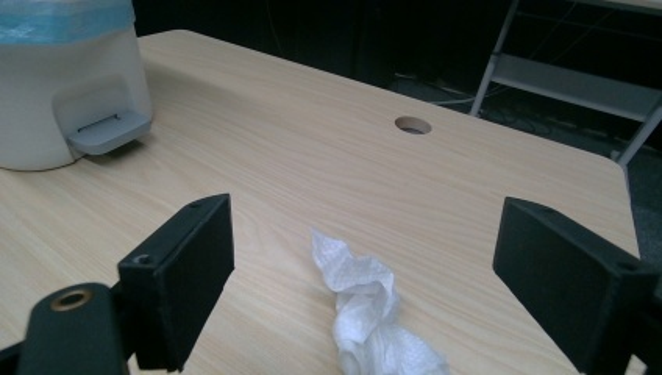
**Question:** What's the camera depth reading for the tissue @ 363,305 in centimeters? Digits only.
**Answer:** 20.6

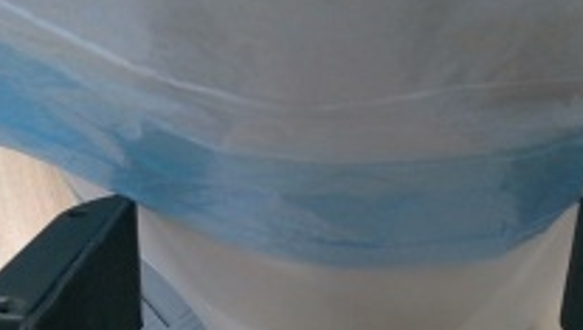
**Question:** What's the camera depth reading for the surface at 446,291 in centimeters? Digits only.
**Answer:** 13.0

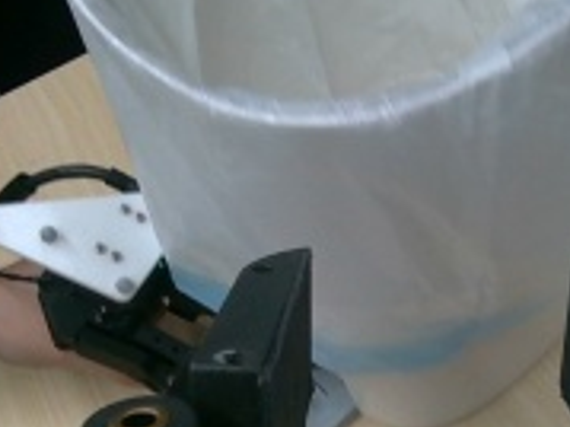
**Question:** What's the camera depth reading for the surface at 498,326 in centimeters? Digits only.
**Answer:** 25.5

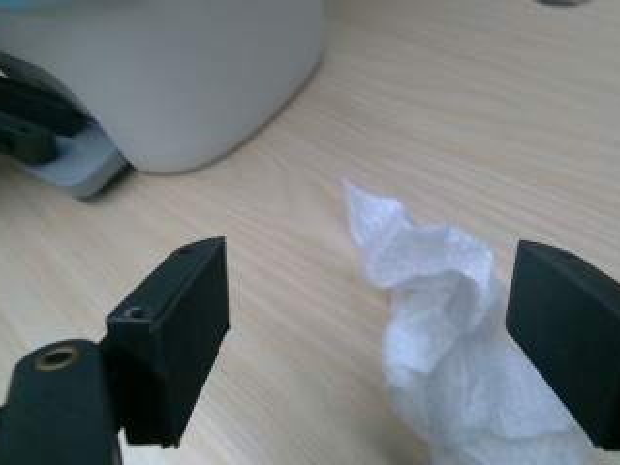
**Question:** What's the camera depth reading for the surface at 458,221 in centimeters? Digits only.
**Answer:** 20.1

